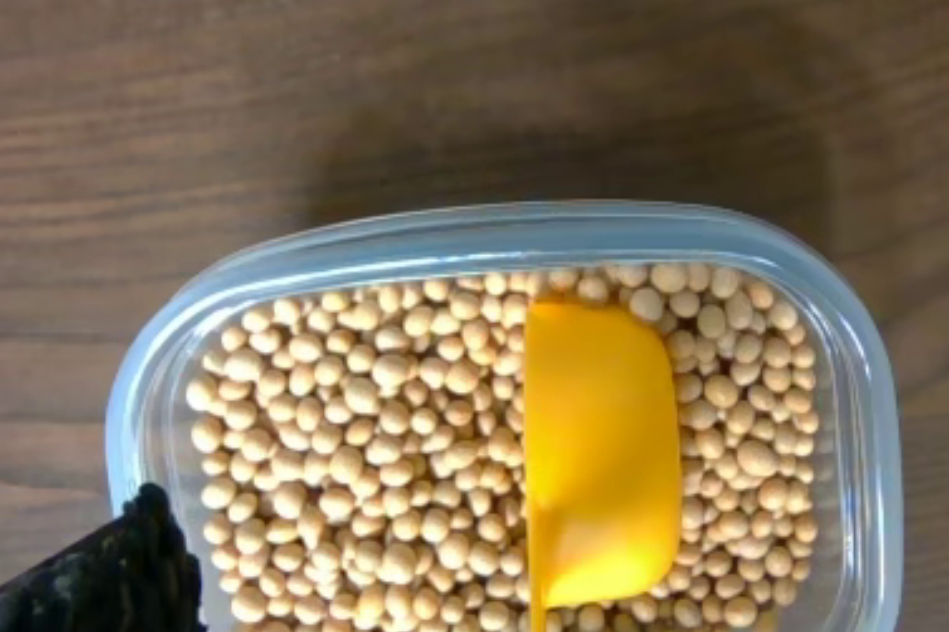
The forward distance from the fingertips along the approach axis to the yellow scoop at (600, 446) is 6.2cm.
To line the gripper up with the yellow scoop at (600, 446), it needs to move 0.5cm to the right.
